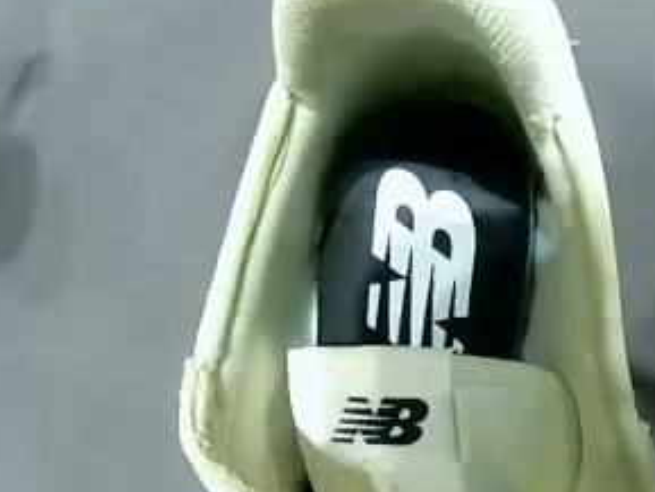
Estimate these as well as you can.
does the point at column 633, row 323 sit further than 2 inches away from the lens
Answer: Yes
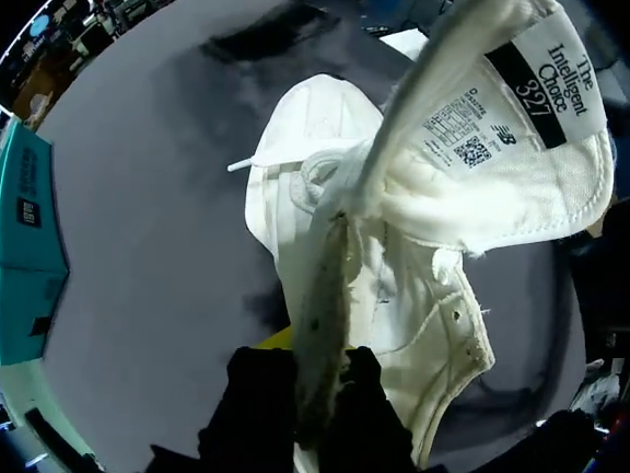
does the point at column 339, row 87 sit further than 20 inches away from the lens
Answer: No
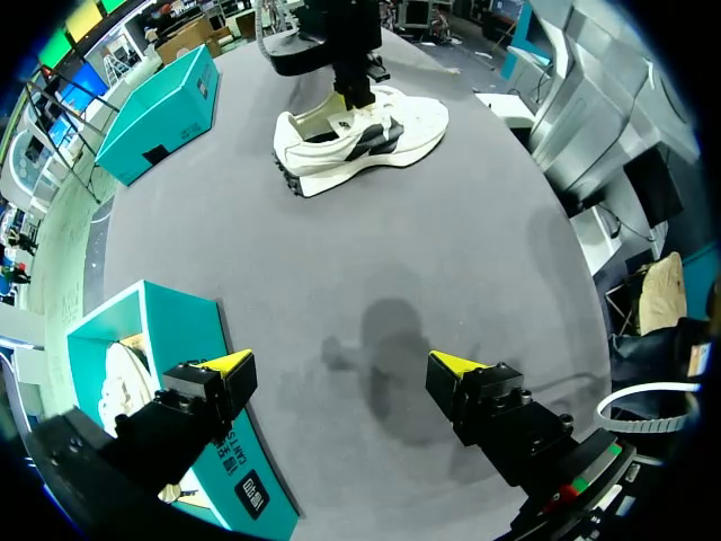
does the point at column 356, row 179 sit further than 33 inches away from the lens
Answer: No
